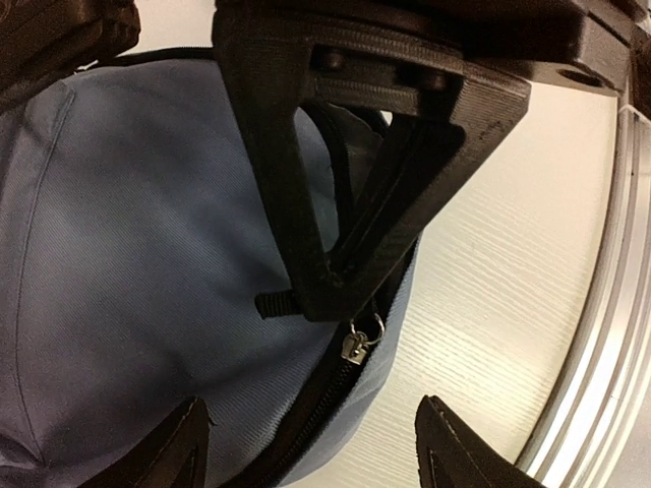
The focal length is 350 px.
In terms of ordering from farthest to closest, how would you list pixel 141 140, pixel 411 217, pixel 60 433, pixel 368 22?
pixel 141 140
pixel 60 433
pixel 411 217
pixel 368 22

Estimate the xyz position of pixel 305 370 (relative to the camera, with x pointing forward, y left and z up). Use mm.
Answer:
(137, 5, -55)

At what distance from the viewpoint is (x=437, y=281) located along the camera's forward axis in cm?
22.5

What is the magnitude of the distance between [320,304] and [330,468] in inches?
6.45

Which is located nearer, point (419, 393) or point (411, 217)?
point (411, 217)

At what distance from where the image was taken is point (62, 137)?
161mm

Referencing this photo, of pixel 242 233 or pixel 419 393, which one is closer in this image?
pixel 242 233

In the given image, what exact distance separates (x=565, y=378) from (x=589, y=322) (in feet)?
0.154

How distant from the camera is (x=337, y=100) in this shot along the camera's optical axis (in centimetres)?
6.3

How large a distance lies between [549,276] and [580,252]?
4.0cm

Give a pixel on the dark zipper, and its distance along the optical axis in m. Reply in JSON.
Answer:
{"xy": [331, 397], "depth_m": 0.119}

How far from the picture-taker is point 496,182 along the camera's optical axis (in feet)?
0.797

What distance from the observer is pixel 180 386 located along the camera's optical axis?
133mm

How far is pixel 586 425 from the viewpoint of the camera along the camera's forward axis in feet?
0.586

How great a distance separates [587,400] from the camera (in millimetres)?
185

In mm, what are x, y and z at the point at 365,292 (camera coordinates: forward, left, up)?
(98, -14, -16)

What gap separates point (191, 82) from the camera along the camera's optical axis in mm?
181

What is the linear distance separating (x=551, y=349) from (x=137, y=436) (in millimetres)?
268
